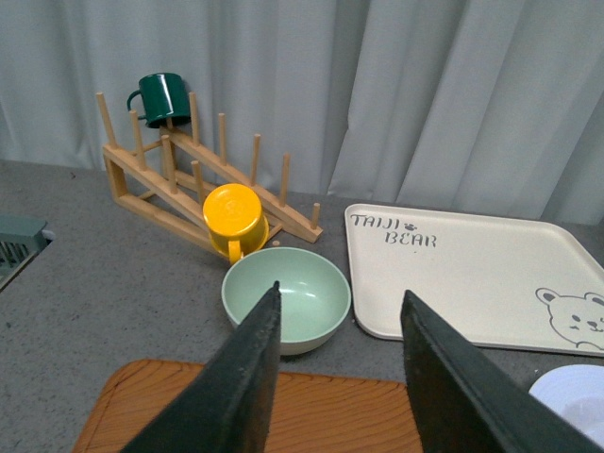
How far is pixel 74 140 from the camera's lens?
65.9 centimetres

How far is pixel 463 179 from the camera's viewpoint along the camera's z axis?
0.66 m

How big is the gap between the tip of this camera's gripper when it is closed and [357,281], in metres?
0.41

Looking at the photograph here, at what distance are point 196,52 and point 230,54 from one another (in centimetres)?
5.2

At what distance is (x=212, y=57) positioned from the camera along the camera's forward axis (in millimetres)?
573

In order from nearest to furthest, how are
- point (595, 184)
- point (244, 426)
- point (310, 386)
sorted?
point (244, 426)
point (310, 386)
point (595, 184)

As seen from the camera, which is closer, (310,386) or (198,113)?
(310,386)

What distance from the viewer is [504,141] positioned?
61.1 centimetres

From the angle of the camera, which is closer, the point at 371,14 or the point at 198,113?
the point at 371,14

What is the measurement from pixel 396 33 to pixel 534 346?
0.44 m

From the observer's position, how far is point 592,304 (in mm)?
520

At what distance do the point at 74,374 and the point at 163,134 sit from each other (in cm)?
39.0

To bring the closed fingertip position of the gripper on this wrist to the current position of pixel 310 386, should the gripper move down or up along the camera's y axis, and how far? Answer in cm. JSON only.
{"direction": "down", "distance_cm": 13.1}

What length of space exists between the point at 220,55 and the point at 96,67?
0.20 meters

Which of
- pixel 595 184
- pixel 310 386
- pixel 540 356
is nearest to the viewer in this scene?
pixel 310 386

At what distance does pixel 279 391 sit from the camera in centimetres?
35.7

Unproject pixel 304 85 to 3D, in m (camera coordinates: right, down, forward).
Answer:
(0.004, -0.223, 0.571)

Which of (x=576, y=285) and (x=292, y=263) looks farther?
(x=576, y=285)

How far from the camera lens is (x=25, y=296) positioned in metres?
0.43

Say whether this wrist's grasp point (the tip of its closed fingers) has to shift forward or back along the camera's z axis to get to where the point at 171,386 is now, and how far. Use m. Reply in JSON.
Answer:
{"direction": "forward", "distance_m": 0.247}

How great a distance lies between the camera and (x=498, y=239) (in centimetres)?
63.9

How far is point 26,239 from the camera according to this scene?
519 mm

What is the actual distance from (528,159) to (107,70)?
70.2cm

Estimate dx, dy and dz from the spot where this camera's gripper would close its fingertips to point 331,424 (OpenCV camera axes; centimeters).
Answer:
(1.7, 15.4, 23.5)

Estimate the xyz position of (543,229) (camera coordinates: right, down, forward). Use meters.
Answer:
(0.438, -0.004, 0.677)

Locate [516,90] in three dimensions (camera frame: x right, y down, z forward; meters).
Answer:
(0.326, -0.215, 0.566)

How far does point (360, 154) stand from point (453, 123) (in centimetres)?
15.1
